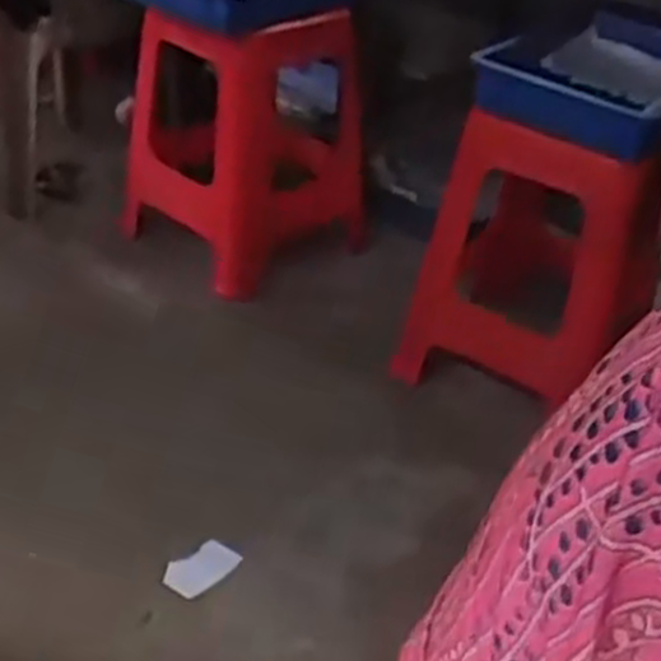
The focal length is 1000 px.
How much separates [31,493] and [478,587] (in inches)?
47.25

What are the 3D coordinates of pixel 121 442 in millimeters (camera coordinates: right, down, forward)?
(-298, 161, 1453)

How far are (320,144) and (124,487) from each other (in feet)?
3.13

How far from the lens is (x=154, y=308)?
1.96 meters

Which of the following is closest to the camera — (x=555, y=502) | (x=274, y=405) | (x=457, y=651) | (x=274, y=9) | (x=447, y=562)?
(x=555, y=502)

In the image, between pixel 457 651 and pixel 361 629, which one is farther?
pixel 361 629

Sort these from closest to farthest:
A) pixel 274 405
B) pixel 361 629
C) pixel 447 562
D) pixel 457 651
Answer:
pixel 457 651 < pixel 361 629 < pixel 447 562 < pixel 274 405

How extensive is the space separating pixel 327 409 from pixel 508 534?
1.33 metres

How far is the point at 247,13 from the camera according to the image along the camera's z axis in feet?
5.89

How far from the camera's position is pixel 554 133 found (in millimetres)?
1451

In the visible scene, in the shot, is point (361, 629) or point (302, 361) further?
point (302, 361)

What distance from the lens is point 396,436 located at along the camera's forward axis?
5.191ft

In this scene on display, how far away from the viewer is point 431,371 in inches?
71.42

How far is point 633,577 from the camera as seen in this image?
21.5 cm

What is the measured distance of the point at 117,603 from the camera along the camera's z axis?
128.0 cm

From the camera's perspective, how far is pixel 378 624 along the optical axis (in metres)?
1.28

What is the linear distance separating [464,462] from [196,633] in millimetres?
518

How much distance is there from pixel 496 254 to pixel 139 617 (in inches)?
38.49

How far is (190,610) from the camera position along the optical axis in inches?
50.18

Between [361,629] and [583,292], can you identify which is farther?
[583,292]

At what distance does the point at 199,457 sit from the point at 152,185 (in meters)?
0.81

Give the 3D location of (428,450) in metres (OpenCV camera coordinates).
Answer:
(0.155, 0.189, 1.569)

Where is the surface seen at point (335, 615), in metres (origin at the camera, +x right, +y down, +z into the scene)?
(0.007, 0.368, 1.284)
